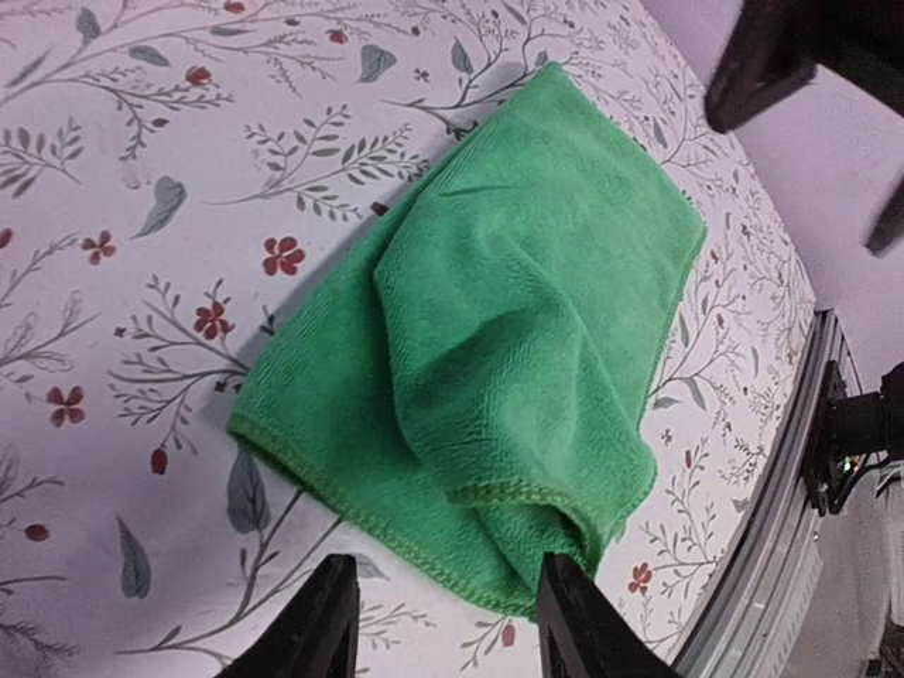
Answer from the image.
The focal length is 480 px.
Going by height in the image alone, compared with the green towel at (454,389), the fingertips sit lower.
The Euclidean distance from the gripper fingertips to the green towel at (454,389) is 6.3 cm.
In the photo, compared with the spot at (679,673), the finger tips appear higher.
